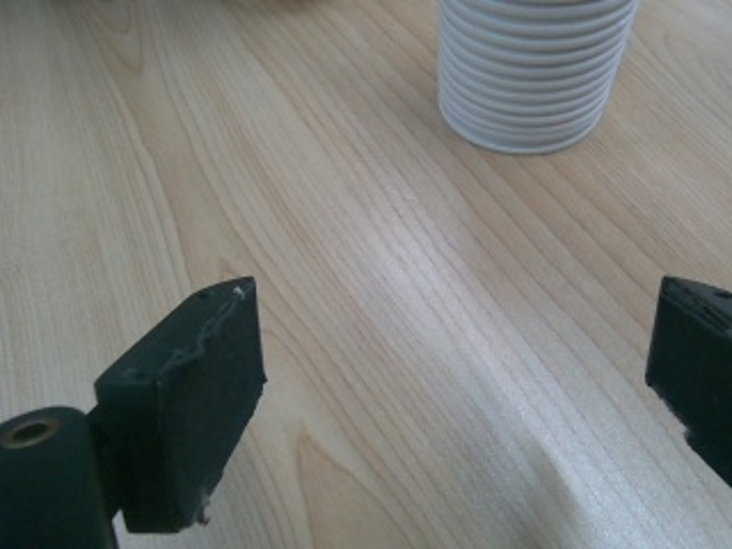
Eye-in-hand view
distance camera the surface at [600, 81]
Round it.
18 cm.

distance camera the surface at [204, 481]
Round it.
8 cm.

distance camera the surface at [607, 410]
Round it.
14 cm.

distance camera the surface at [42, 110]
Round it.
25 cm.

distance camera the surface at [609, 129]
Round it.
20 cm.

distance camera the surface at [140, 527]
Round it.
7 cm.

